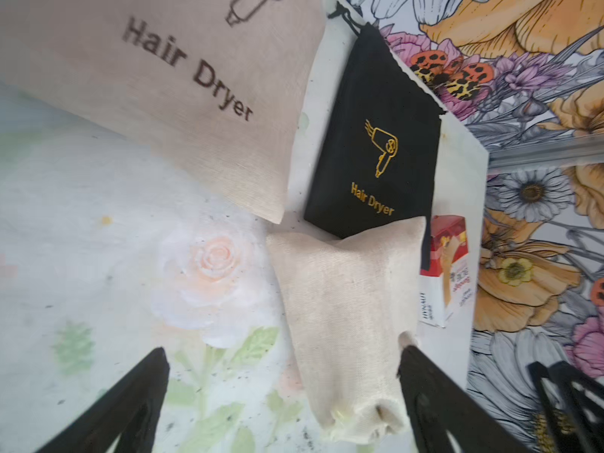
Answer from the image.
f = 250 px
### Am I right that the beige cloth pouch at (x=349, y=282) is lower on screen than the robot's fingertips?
No.

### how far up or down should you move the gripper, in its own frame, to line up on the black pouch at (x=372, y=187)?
Down by 3.3 cm.

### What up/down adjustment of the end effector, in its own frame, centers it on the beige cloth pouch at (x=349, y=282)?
Down by 6.0 cm.

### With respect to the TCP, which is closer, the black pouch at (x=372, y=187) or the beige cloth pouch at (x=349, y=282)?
The beige cloth pouch.

